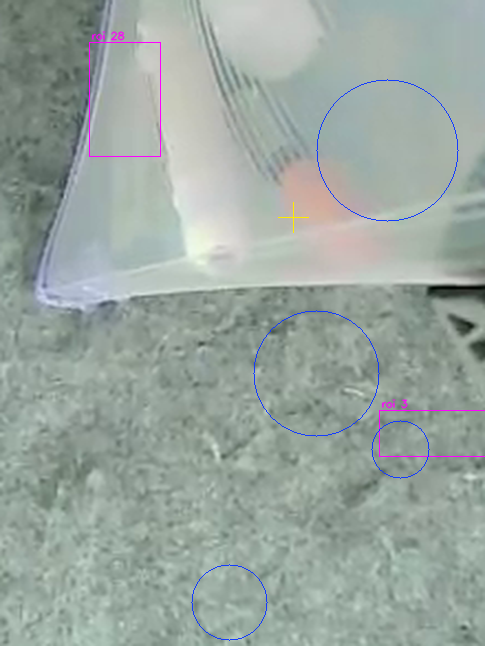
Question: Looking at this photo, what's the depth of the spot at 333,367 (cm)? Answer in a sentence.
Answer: Seen from the camera, the spot at 333,367 lies at a depth of 27 cm.

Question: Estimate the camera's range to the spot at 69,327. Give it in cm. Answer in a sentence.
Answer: The camera sees the spot at 69,327 at a depth of 27 cm.

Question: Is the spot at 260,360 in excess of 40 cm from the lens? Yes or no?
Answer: No.

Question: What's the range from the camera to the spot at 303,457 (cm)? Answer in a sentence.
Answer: The spot at 303,457 sits 27 cm from the camera.

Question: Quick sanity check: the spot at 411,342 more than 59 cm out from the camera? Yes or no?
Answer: No.

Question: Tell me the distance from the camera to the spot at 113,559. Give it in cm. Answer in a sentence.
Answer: The spot at 113,559 is at a depth of 28 cm.

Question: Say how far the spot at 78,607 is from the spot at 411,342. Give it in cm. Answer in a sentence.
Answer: The straight-line distance between the spot at 78,607 and the spot at 411,342 is 11 cm.

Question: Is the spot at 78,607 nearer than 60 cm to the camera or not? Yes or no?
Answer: Yes.

